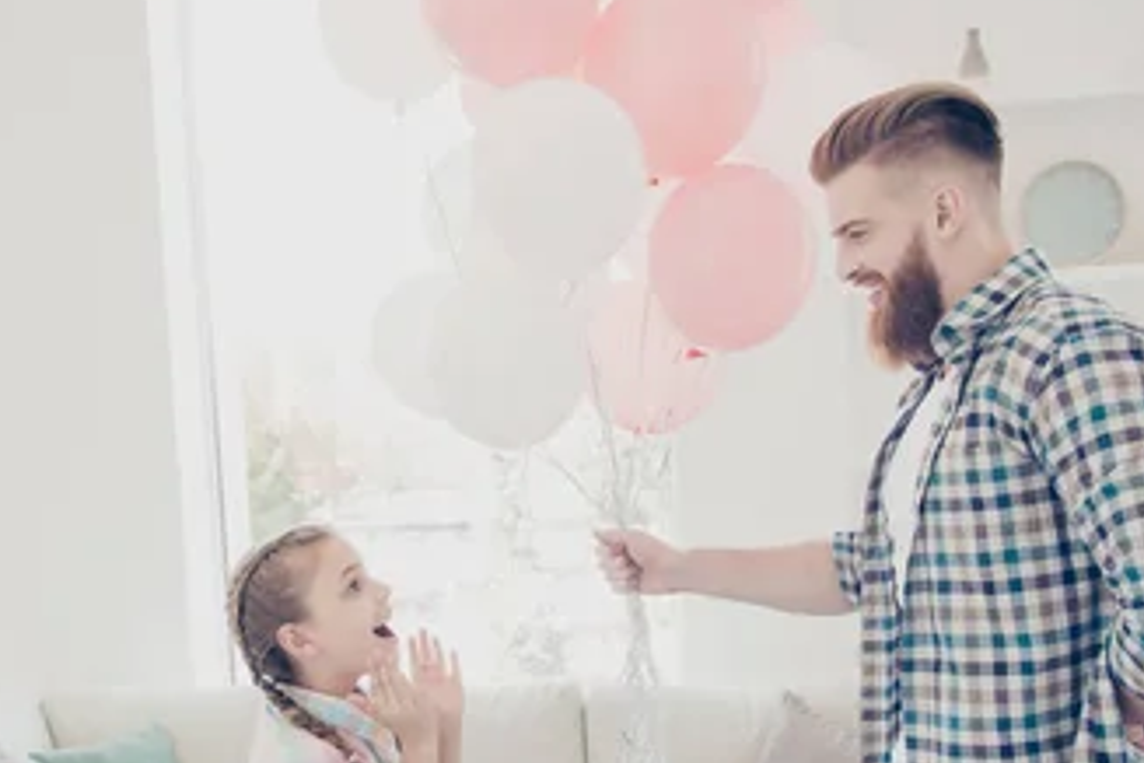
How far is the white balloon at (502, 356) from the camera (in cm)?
189.7
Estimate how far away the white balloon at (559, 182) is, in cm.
176.3
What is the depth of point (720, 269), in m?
1.913
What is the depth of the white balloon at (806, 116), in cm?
205.7
